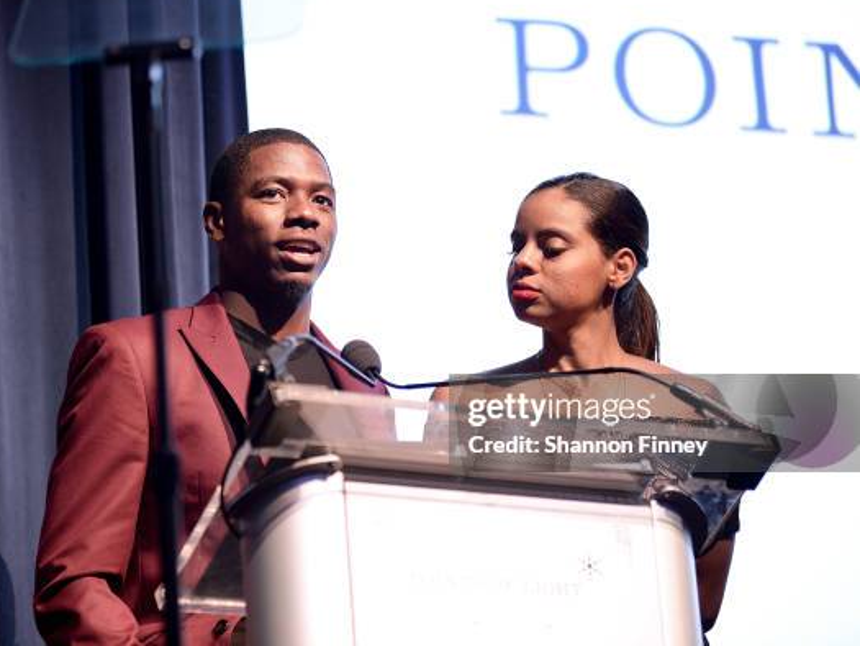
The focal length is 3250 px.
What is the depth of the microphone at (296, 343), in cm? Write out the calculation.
Edges: (270, 374), (379, 381)
Physical size parallel to the image plane ≈ 12.6 cm
Size in pixels = √((379 − 270)² + (381 − 374)²) = 109 px
Depth = focal length × physical size ÷ size in pixels = 3250 × 12.6 ÷ 109 = 375.7 cm
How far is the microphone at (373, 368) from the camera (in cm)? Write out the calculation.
Edges: (347, 341), (444, 387)
Physical size parallel to the image plane ≈ 15.2 cm
Size in pixels = √((444 − 347)² + (387 − 341)²) = 107 px
Depth = focal length × physical size ÷ size in pixels = 3250 × 15.2 ÷ 107 = 461.7 cm
